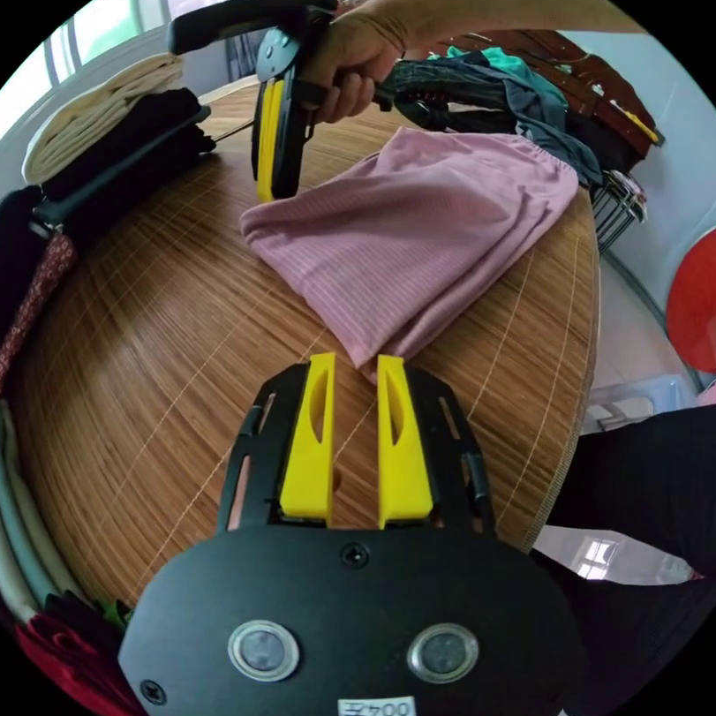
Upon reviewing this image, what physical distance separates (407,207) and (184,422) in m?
0.37

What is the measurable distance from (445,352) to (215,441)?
25.0cm

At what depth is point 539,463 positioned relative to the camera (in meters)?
0.21

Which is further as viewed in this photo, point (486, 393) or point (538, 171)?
point (538, 171)

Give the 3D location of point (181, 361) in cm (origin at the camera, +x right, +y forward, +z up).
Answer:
(-20.1, 24.2, -0.3)

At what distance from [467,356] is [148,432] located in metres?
0.36

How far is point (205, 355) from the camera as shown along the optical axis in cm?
24.5

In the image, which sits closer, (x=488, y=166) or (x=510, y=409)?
(x=510, y=409)

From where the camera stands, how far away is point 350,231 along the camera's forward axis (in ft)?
0.91

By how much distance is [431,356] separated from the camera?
24.7 cm

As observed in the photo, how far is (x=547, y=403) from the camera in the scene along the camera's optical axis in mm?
232

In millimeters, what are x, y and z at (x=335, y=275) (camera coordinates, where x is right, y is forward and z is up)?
(-23, 248, 86)

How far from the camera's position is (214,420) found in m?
0.22

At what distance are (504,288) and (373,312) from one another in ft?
0.63

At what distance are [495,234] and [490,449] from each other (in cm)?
28.6

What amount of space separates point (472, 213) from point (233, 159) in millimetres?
506

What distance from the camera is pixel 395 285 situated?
0.25 meters

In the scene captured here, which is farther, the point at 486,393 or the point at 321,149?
the point at 321,149

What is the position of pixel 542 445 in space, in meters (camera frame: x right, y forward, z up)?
(0.199, 0.215, -0.093)

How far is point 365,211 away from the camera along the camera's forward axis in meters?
0.29

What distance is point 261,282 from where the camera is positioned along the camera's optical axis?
28.0 centimetres
